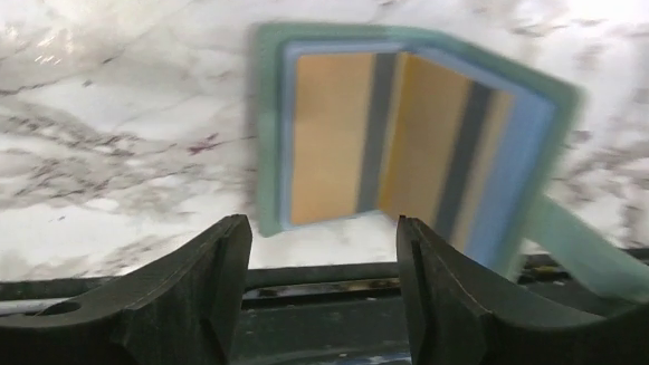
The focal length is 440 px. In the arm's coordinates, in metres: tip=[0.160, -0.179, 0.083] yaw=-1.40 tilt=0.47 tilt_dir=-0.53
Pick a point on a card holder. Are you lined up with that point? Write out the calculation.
Card holder: at (269, 122)
Spot straight below the gripper: (283, 146)
Offset right in the image ≈ -0.004 m
Offset up in the image ≈ 0.010 m
Image right, in the arm's axes = (cos(yaw), sin(yaw)) = (cos(-1.40), sin(-1.40)) = (0.170, -0.985)
Image up, in the arm's axes = (-sin(yaw), cos(yaw)) = (0.985, 0.170)
Move = offset right × image right + offset up × image up = -0.004 × (0.170, -0.985) + 0.010 × (0.985, 0.170) = (0.009, 0.006) m
New position = tip + move = (0.160, -0.179) + (0.009, 0.006) = (0.169, -0.173) m
Distance to move = √(0.009² + 0.006²) = 0.011 m
Lined up (within 0.02 m)? 0.011 < 0.02, so yes
